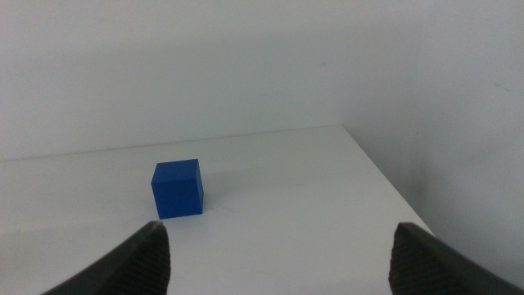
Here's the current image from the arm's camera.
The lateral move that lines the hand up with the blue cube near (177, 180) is 10.4cm to the left.
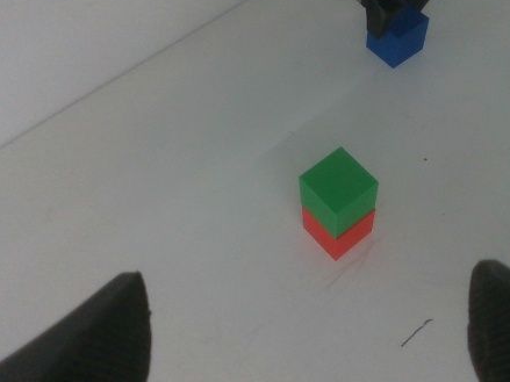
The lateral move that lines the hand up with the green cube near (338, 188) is 3.1cm to the right.
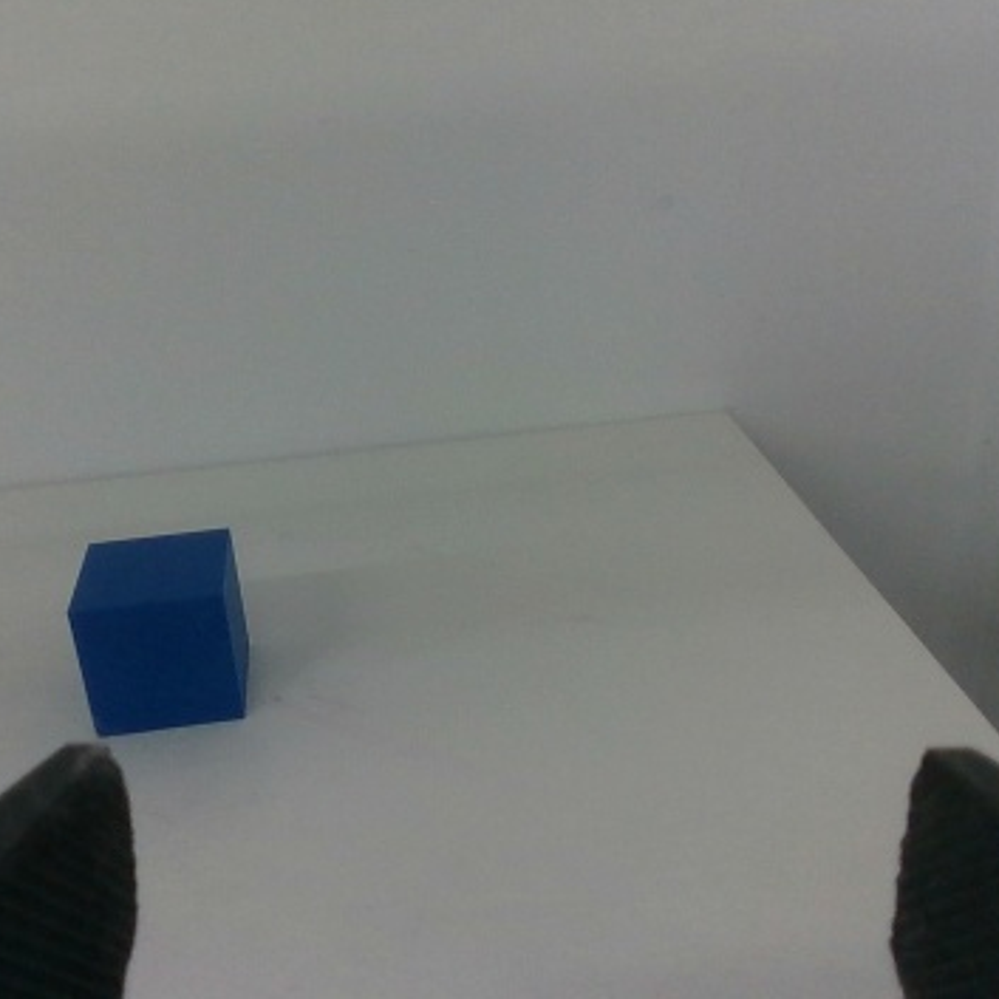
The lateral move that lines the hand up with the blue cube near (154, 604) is 10.6cm to the left.
